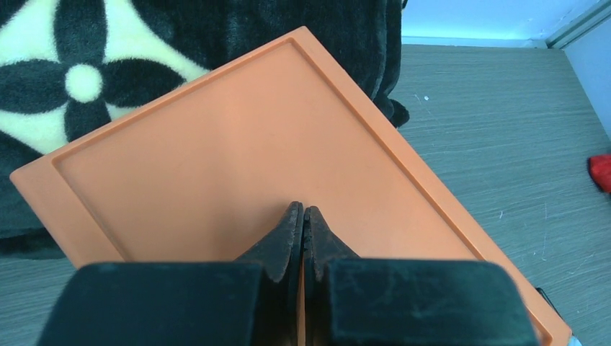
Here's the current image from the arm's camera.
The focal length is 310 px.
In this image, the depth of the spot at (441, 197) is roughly 16.4 centimetres.
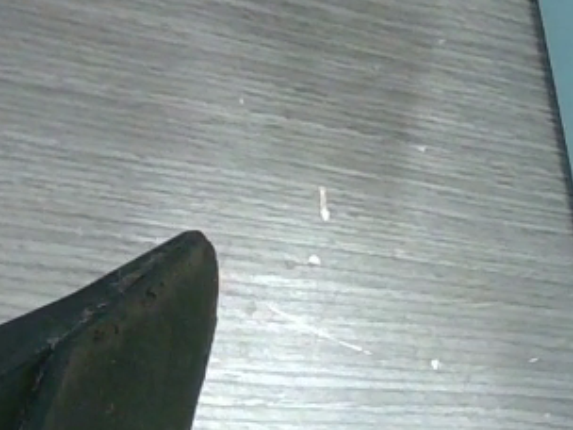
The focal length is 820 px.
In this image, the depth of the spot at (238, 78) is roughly 24.4 centimetres.
